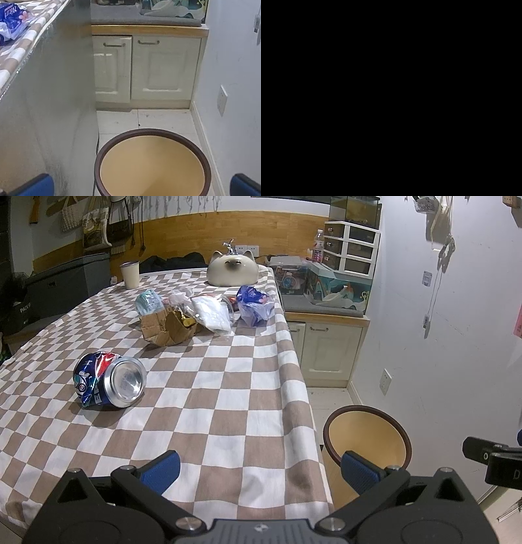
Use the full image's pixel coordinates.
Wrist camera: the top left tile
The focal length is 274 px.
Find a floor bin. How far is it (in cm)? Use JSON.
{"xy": [152, 186], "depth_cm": 75.7}
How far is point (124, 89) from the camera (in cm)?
146.8
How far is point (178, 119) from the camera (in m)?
1.513
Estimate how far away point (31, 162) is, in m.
0.441
